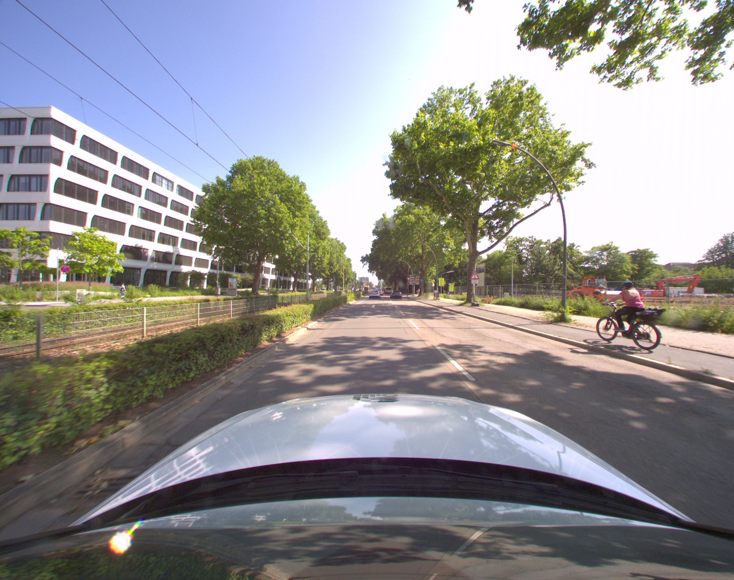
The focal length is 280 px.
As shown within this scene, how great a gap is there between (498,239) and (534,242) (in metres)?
33.8

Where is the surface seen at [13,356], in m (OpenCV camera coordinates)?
(-7.39, 1.38, 5.95)

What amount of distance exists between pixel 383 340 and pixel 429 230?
3971 centimetres

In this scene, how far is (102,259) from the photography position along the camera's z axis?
31.0m

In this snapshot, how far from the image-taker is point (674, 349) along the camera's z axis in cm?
670

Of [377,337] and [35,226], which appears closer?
[377,337]

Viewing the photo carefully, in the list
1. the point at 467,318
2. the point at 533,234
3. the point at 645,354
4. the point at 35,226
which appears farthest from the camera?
the point at 533,234

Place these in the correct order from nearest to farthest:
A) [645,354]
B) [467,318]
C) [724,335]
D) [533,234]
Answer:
[645,354], [724,335], [467,318], [533,234]

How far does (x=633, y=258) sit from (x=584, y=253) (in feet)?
38.8

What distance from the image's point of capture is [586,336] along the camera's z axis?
28.6 feet

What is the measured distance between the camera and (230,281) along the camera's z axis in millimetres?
44213

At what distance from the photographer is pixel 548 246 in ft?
170

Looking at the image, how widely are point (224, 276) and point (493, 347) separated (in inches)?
2075

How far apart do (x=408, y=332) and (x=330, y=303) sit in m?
9.78

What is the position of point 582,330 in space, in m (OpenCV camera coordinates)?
(7.76, 1.44, 9.86)

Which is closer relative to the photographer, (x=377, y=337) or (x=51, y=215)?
(x=377, y=337)

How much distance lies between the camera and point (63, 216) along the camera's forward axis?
36728 mm

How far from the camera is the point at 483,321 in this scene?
44.8ft

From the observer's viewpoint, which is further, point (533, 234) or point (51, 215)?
point (533, 234)

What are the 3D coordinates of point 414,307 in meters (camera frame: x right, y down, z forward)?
(3.93, 1.43, 22.78)

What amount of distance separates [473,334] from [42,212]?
52.7 meters

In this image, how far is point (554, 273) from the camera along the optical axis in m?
46.6

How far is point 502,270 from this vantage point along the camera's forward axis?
50.4 meters
